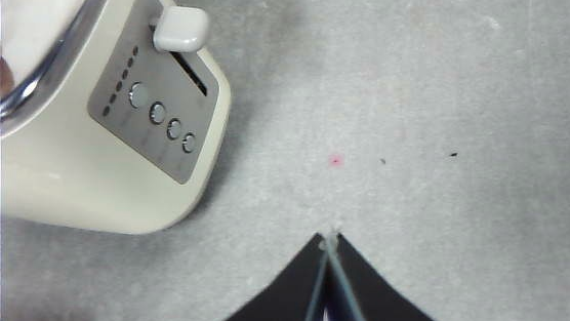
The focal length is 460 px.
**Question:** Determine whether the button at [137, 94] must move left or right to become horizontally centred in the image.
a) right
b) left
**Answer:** a

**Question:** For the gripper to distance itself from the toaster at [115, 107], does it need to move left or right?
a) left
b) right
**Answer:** b

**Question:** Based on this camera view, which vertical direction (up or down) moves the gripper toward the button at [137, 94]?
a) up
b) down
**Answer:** a

